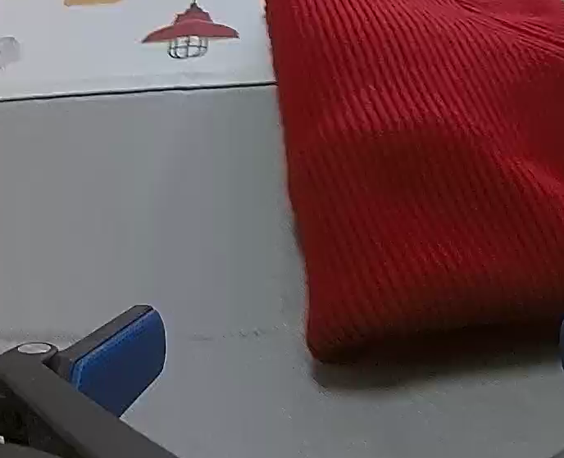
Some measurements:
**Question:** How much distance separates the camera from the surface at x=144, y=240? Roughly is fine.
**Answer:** Approximately 366 mm

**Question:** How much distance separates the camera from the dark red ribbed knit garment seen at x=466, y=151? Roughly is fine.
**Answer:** Approximately 286 mm

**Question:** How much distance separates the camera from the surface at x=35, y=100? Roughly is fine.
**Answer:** Approximately 443 mm

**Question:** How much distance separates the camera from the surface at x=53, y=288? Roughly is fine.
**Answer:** Approximately 346 mm

